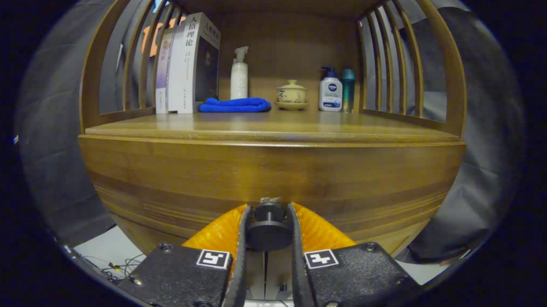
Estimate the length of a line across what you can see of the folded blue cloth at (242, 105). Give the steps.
Actual size ≈ 13.9 cm
Endpoints: (201, 105), (270, 105)
Size in the image = 270 − 201 = 69 px
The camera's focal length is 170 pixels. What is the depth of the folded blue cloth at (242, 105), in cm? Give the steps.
Distance = focal length × actual size / size in the image = 170 × 13.9 / 69 = 34.2 cm
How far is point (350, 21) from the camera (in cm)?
38.9
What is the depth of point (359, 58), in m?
0.422
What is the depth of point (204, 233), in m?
0.087
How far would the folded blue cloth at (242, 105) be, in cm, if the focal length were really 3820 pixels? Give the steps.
Distance = focal length × actual size / size in the image = 3820 × 13.9 / 69 = 769.5 cm
